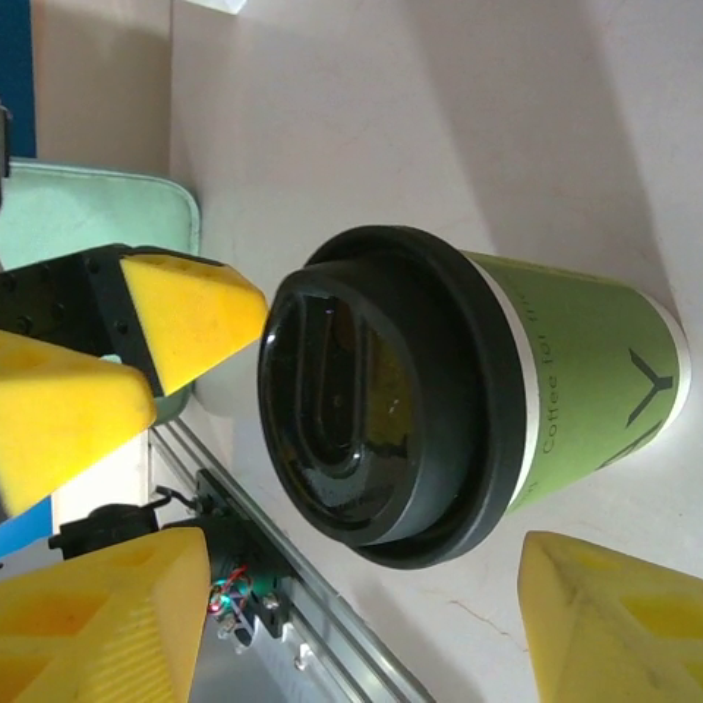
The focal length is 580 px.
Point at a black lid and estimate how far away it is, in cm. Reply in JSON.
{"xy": [393, 391], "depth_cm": 12.8}
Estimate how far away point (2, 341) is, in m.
0.143
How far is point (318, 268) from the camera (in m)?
0.140
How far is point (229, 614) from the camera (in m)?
0.541
